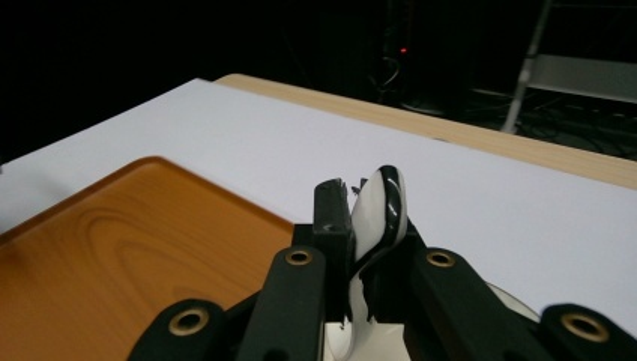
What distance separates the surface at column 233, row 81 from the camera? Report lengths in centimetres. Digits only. 72.8
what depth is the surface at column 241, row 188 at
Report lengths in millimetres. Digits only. 415
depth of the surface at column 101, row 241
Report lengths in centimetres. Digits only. 36.6
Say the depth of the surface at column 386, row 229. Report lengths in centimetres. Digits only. 7.5
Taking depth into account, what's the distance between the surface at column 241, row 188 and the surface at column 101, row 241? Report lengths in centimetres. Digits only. 16.5
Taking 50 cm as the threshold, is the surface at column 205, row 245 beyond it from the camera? no
